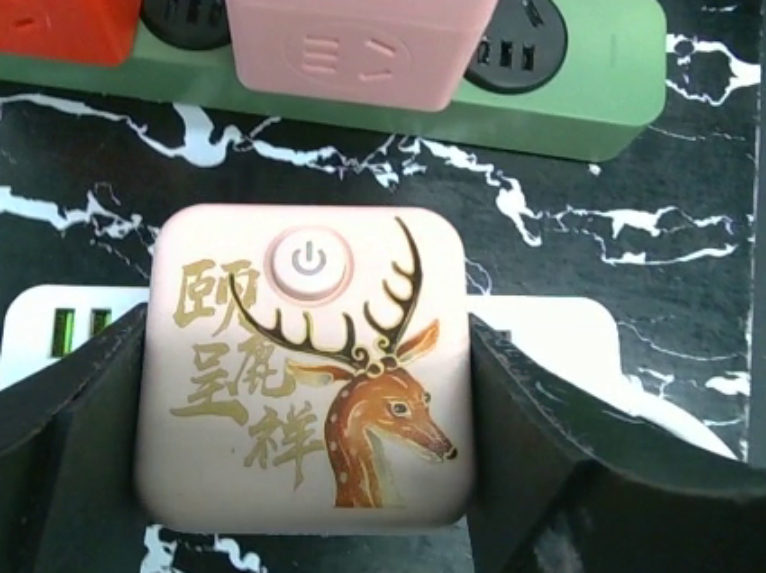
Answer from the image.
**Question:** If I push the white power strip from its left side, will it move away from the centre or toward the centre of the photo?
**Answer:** Toward the centre

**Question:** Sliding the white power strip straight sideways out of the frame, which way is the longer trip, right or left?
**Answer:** Right

